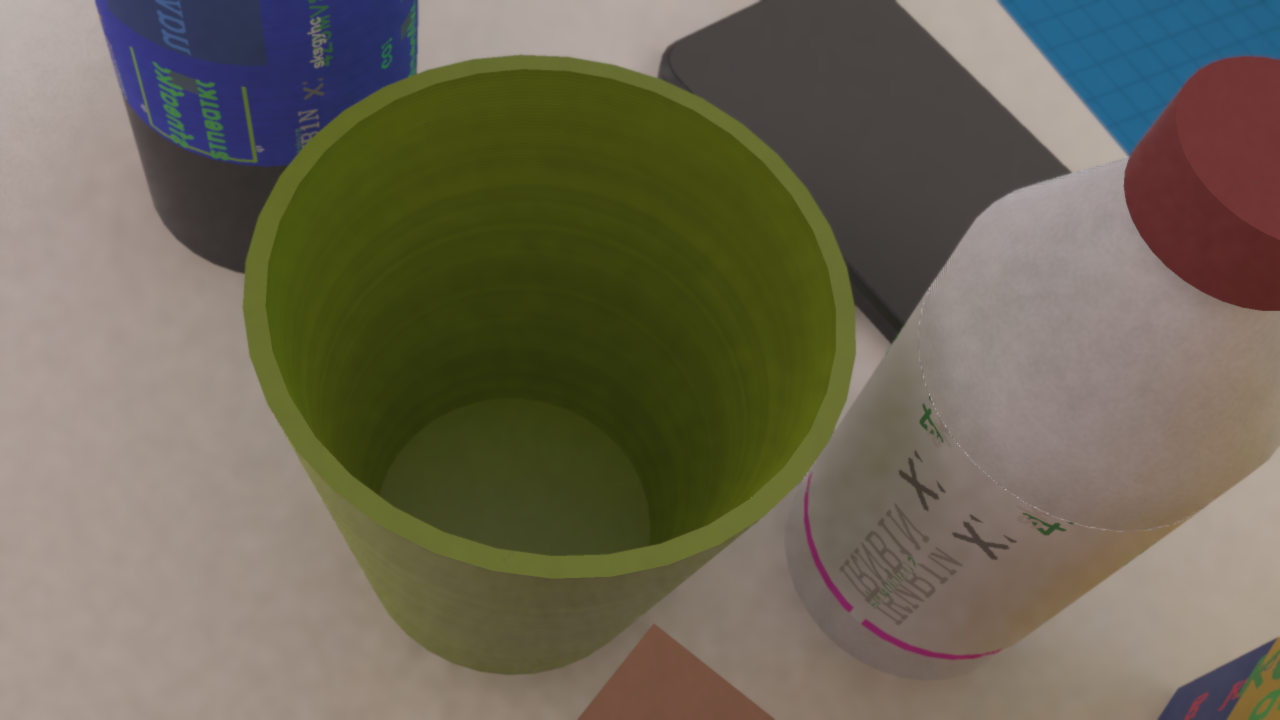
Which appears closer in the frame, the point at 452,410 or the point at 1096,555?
the point at 1096,555

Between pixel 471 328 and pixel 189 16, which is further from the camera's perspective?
pixel 471 328

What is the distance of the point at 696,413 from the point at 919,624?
0.056 meters

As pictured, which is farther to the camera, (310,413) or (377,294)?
(377,294)

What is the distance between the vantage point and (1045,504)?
0.187 m

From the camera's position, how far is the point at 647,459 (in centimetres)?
26.1

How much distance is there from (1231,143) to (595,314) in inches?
4.88

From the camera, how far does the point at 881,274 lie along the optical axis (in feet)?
0.976

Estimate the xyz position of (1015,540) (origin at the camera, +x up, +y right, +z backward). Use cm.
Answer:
(-2.8, 5.8, -19.8)

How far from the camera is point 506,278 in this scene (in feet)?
0.788

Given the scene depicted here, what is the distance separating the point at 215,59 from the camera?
22.1cm

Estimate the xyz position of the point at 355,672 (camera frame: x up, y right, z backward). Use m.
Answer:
(-0.059, -0.054, -0.242)

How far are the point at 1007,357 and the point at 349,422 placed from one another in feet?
0.377

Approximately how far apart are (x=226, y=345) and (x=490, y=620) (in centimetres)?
11.0

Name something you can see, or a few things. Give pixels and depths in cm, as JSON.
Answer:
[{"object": "cup", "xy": [544, 345], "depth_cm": 25.7}]

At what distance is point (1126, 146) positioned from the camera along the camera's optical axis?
4.360 ft

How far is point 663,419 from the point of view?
251 mm

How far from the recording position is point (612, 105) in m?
0.207
